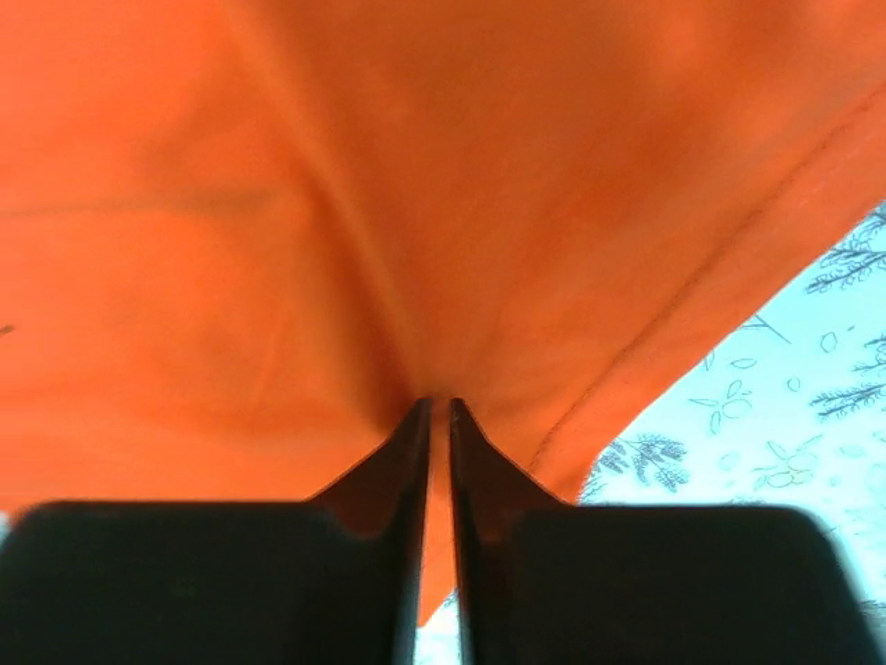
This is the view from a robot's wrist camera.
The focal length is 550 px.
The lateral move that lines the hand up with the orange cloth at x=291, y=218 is 3.1 centimetres left.
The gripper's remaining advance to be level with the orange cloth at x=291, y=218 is 1.3 centimetres.
